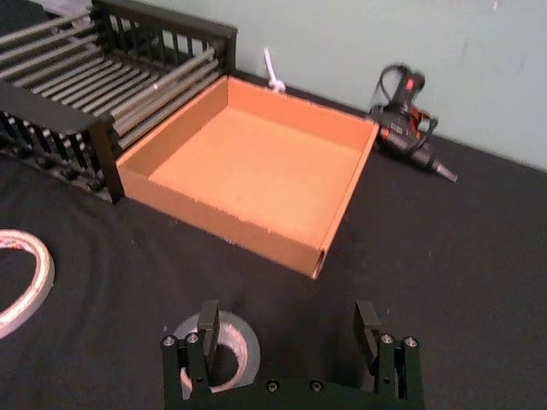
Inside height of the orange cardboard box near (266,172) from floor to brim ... 38 millimeters
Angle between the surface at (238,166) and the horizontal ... 0 deg
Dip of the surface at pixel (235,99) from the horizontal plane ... 84 deg
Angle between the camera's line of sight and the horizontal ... 46 deg
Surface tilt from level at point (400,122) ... 22 deg
